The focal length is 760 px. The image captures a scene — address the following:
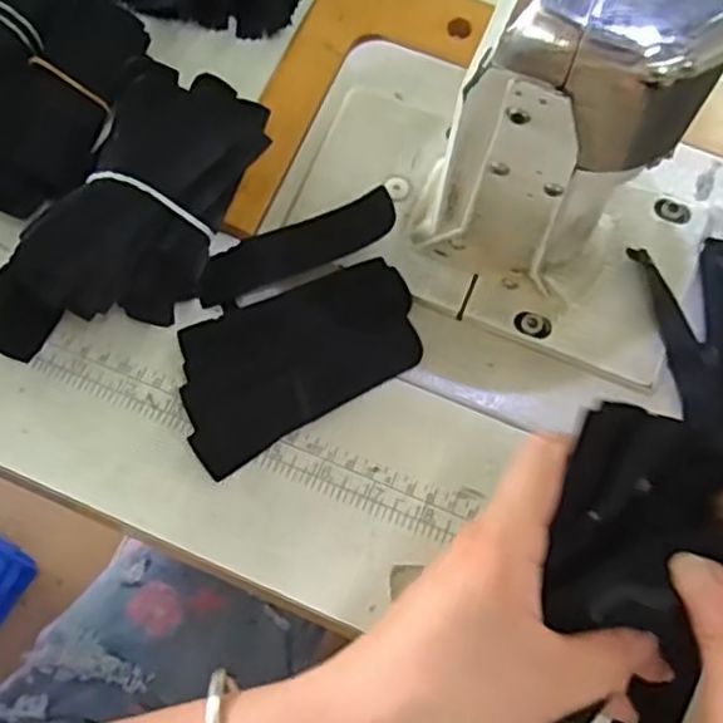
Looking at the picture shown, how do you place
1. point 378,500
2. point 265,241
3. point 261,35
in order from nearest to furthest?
1. point 378,500
2. point 265,241
3. point 261,35

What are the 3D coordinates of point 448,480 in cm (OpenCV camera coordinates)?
(4.0, 5.5, 35.1)

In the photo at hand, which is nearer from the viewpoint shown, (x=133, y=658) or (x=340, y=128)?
(x=340, y=128)

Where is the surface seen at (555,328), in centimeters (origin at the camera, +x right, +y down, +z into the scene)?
(9.4, -1.6, 36.8)

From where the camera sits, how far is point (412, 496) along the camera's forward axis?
34.9 cm

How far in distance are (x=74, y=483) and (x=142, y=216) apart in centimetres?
12.4

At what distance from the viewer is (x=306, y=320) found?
36.9cm

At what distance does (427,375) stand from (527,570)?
13.1 centimetres

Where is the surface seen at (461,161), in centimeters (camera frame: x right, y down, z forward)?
(3.8, -7.7, 29.3)

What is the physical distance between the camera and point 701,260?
376 millimetres

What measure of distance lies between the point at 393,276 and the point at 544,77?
0.153m

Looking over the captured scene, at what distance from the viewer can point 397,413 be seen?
1.193 feet

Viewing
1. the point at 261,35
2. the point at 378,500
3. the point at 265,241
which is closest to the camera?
the point at 378,500

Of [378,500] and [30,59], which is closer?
[378,500]

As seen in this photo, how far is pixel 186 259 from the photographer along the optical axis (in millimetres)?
369

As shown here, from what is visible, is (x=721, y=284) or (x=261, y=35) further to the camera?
(x=261, y=35)

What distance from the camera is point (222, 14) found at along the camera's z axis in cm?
46.4

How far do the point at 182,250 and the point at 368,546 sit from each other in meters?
0.164

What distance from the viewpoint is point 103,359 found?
371 mm

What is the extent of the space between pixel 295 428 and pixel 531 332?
122 mm

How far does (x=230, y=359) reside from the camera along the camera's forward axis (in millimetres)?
361

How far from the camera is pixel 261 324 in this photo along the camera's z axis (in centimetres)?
37.0

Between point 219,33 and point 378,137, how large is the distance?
0.143 metres
